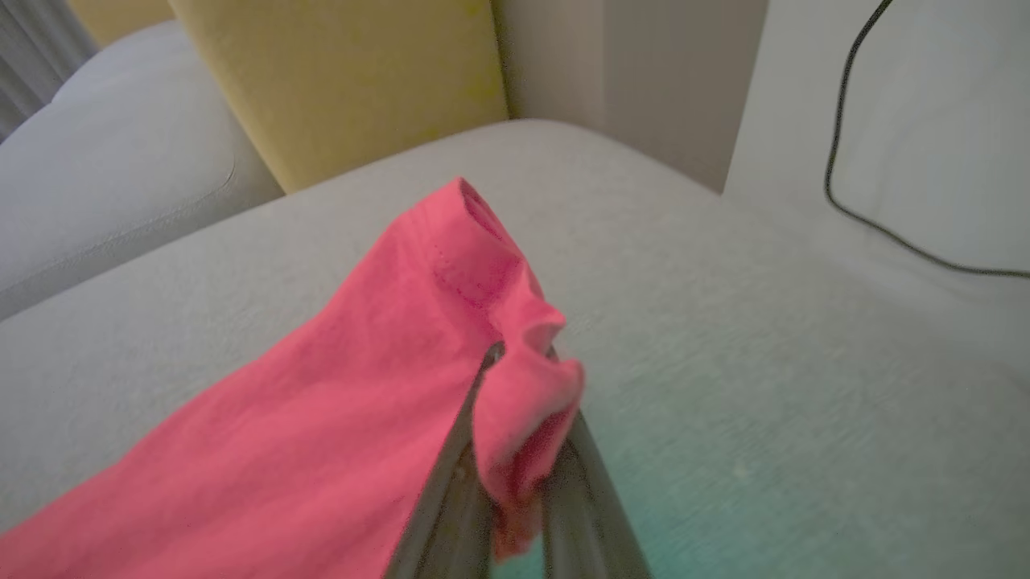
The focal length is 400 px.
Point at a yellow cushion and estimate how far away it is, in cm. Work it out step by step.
Location: (356, 77)
Edge pixels: (226, 96), (504, 96)
Span in the image = 504 - 226 = 278 px
Real span ~ 31.0 cm
Depth = focal length * real span / span in the image = 400 * 31.0 / 278 = 44.6 cm
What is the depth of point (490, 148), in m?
0.33
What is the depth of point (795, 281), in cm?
19.1
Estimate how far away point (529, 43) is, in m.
0.45
